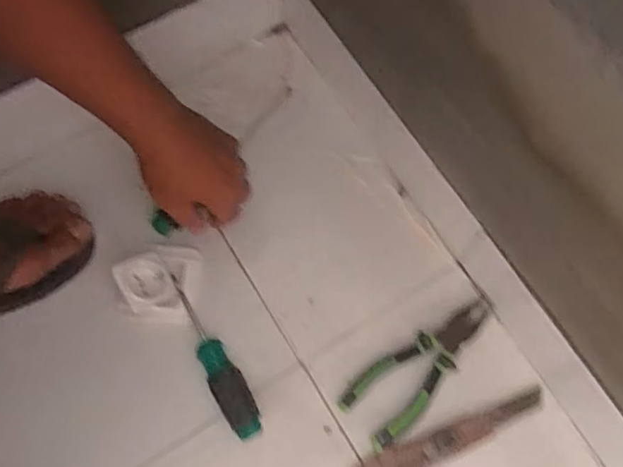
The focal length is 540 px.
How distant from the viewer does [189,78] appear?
62.5 cm

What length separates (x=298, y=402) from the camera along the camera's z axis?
0.524 m

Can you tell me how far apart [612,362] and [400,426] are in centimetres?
20.3

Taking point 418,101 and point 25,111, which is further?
point 25,111

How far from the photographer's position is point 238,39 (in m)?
0.644

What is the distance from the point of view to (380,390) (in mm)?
516

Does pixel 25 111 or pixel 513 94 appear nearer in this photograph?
pixel 513 94

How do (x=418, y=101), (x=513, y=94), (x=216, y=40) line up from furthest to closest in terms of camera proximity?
(x=216, y=40) > (x=418, y=101) > (x=513, y=94)

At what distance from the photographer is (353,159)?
59.0cm

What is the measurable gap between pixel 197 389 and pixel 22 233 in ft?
0.786

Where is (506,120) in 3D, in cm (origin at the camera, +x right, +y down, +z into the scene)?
(13.2, -7.6, 36.2)

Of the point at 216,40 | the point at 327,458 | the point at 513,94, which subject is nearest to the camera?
the point at 513,94

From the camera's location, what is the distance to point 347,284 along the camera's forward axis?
560 mm

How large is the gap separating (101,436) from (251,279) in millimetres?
208

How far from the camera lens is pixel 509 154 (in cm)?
38.1

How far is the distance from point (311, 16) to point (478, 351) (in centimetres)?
42.8

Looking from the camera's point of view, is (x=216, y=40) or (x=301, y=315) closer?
(x=301, y=315)

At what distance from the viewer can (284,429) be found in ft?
1.697

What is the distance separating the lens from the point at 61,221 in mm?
565

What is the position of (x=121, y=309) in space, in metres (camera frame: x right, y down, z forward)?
(-0.193, 0.077, 0.558)

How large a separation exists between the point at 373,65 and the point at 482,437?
1.173ft

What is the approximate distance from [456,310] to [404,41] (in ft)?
0.860

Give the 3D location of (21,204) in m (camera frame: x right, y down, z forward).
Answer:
(-0.302, -0.030, 0.573)
